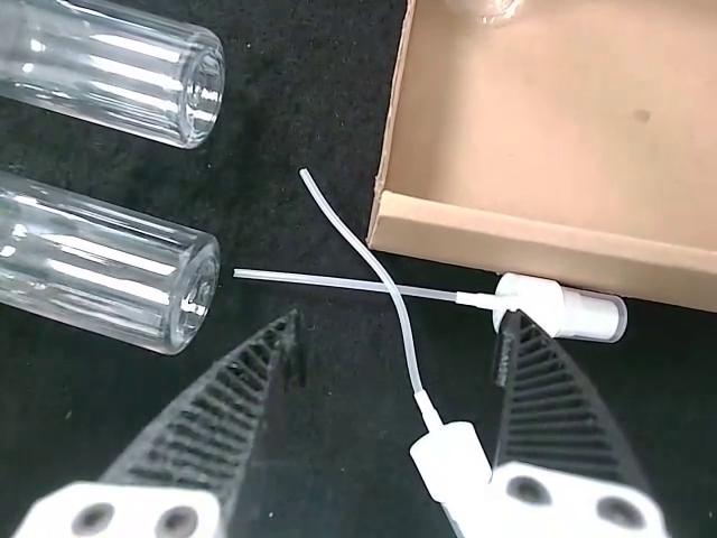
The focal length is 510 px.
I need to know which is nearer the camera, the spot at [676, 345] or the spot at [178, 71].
the spot at [178, 71]
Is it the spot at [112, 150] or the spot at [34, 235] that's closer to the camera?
the spot at [34, 235]
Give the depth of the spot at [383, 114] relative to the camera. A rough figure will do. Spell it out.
eight inches
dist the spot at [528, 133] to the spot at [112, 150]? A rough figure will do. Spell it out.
six inches
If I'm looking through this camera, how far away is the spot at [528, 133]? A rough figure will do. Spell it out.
eight inches
